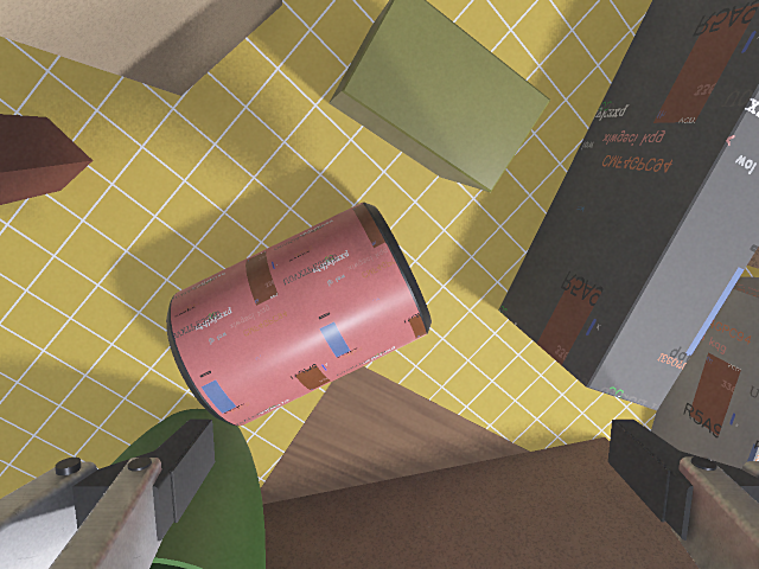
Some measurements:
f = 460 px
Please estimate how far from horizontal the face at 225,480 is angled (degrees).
Around 85 degrees

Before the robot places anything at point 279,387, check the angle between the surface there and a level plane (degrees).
Around 24 degrees

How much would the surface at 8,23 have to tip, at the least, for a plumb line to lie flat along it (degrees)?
Around 0 degrees

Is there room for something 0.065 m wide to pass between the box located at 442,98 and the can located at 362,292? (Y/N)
N

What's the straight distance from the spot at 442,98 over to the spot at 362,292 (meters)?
Around 0.084 m

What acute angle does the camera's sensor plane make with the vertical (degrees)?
Around 70 degrees

